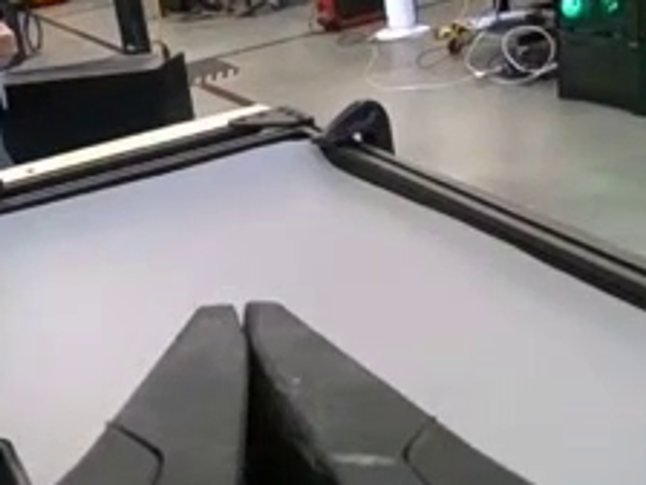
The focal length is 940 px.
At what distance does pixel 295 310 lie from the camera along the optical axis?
1.768ft

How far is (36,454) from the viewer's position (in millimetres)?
427

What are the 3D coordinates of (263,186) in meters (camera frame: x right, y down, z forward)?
(-0.049, -0.044, 0.736)

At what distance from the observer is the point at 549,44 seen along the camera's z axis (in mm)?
3891

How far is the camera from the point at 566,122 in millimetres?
3433

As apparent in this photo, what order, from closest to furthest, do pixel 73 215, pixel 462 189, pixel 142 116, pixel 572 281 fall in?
pixel 572 281, pixel 462 189, pixel 73 215, pixel 142 116

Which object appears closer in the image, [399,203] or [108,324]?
[108,324]

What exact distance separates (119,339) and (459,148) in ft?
9.35

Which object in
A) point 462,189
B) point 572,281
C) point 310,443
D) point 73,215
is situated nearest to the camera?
point 310,443

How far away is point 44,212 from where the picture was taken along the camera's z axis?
0.74 metres

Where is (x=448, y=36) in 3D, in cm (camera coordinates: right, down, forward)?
(52.7, -90.8, 425.2)

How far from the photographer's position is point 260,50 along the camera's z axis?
4793 millimetres

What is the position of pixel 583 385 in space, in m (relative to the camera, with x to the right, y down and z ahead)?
(0.111, 0.062, 0.444)

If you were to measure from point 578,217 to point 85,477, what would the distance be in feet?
8.88

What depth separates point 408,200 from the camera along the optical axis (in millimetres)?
669

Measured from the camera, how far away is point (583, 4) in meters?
3.51

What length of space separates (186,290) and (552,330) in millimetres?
214

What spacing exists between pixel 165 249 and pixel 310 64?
12.972ft

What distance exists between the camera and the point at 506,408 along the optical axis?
0.43 meters

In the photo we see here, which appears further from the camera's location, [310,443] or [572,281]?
[572,281]

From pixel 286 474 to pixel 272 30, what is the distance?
514.3cm

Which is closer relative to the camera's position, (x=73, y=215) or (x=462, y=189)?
(x=462, y=189)

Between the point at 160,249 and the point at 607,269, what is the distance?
11.14 inches
